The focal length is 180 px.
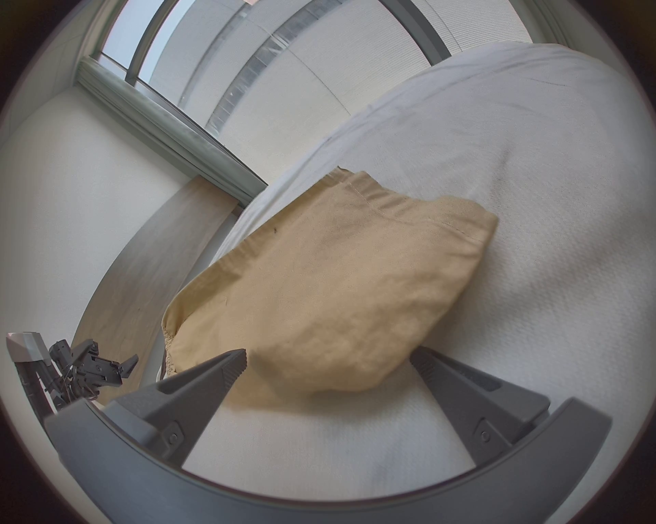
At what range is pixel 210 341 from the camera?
19.2 centimetres

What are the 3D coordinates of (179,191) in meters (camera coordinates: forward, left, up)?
(0.929, 1.002, 0.486)

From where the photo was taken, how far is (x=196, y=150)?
0.888 meters

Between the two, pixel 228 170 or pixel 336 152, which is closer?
pixel 336 152

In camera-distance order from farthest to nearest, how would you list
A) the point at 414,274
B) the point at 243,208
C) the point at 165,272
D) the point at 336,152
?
the point at 243,208 → the point at 165,272 → the point at 336,152 → the point at 414,274

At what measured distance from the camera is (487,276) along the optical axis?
6.4cm

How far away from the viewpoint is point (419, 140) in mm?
166

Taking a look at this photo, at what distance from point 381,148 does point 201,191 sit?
4.385ft

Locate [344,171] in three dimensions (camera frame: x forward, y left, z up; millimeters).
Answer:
(230, -24, 128)

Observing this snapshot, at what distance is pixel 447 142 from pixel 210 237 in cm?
123.4

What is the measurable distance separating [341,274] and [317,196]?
171 mm

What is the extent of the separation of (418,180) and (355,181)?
2.27 inches

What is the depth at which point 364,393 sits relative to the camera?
0.078 meters

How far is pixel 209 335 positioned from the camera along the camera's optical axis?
0.206 m

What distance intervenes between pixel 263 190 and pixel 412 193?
127.7cm

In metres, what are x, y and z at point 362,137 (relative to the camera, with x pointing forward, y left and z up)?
(0.316, -0.073, 0.259)

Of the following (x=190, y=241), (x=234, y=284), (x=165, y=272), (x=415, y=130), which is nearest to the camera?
(x=415, y=130)

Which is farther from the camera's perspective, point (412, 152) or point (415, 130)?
point (415, 130)

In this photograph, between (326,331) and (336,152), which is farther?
(336,152)

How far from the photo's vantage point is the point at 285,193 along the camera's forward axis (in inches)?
19.08

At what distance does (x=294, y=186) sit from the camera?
45.8 cm

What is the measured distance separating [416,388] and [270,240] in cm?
24.3

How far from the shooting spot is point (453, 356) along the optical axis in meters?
0.060
